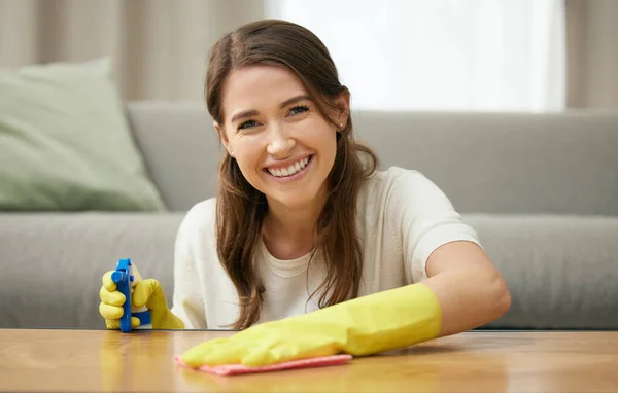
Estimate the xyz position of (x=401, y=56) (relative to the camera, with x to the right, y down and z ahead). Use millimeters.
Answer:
(409, -624, 3199)

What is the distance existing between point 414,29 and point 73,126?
165 cm

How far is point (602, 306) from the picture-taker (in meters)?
1.54

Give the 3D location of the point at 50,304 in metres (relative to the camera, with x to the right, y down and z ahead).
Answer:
(-0.57, 0.24, 1.58)

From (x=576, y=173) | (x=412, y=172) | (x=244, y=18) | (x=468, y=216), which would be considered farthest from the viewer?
(x=244, y=18)

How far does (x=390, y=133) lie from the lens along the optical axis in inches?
89.7

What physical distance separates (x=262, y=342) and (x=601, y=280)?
1033 mm

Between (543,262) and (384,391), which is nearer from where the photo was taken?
(384,391)

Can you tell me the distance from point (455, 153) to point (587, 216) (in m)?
0.44

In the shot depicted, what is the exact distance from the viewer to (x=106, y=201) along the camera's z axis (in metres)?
2.08

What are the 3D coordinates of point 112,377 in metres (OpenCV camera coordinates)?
(-0.19, 0.17, 0.69)

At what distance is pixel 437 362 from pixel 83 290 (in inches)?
40.6

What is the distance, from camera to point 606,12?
127 inches

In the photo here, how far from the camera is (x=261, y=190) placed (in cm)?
129

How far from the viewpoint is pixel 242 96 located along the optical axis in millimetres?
1226

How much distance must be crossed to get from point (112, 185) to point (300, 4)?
1485 millimetres

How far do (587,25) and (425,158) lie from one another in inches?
58.7

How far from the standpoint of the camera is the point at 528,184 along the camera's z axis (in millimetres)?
2215

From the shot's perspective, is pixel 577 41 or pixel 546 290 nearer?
pixel 546 290

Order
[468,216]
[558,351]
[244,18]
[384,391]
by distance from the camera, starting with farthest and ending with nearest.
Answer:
[244,18], [468,216], [558,351], [384,391]

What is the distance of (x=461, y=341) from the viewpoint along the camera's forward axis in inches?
36.1

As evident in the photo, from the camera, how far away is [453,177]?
2.22 m

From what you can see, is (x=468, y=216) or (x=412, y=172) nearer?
(x=412, y=172)
